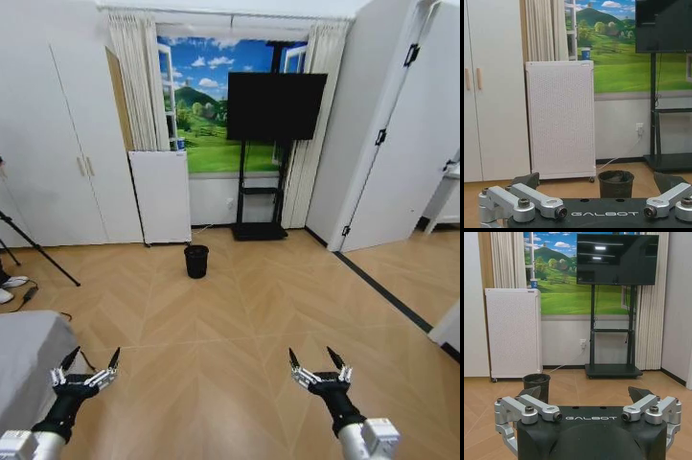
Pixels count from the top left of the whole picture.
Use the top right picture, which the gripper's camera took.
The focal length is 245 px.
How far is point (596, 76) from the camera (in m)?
2.511
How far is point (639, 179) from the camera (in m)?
2.159
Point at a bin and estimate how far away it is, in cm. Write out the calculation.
Pixel: (616, 183)
Opposite edges: (600, 184), (632, 184)
Apparent size = 632 - 600 = 32 px
True size ≈ 19.6 cm
Depth = focal length × true size / apparent size = 245 × 19.6 / 32 = 150.1 cm
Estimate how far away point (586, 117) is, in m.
2.065
